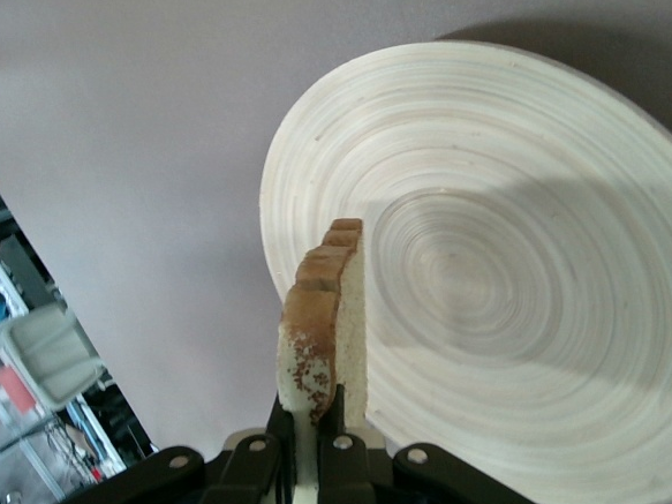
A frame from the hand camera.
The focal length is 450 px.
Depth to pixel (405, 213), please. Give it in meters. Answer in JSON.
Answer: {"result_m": 0.287}
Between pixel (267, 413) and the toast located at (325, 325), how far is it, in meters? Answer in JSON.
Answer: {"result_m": 0.553}
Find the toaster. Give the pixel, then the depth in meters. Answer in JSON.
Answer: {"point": null, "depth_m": null}
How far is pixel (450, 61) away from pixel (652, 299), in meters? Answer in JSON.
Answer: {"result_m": 0.142}
